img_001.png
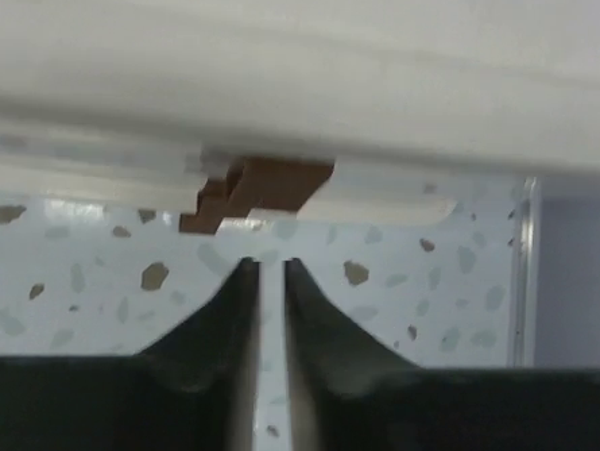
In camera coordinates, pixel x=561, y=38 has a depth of 11.1 cm.
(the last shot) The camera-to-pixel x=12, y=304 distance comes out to 29.6 cm.
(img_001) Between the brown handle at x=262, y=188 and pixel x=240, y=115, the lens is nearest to pixel x=240, y=115.
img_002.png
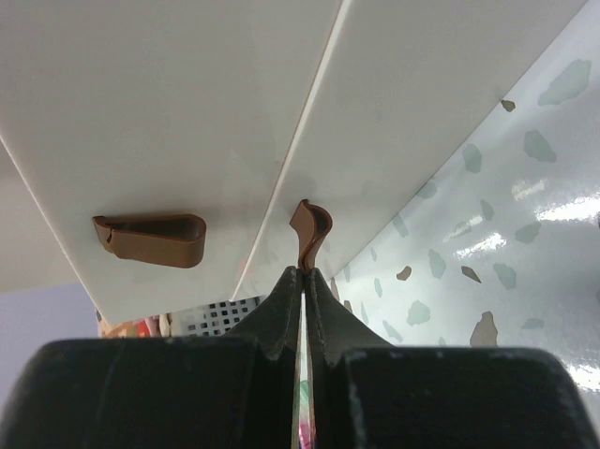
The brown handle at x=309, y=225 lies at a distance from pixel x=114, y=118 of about 8.4 cm.
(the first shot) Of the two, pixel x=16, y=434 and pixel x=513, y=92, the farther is pixel x=513, y=92.
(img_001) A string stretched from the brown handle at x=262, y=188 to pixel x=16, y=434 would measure 10.3 cm.
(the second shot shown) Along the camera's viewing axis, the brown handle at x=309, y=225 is 15.3 cm out.
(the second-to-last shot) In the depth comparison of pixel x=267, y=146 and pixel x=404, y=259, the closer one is pixel x=267, y=146.
